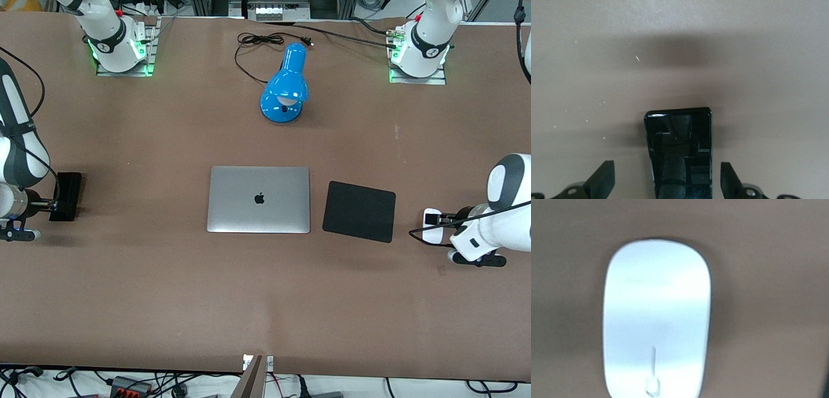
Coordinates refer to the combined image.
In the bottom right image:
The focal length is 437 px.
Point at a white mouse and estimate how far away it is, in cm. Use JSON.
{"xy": [658, 340], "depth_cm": 25.1}
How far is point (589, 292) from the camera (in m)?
0.257
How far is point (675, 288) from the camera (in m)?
0.244
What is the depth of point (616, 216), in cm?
23.9
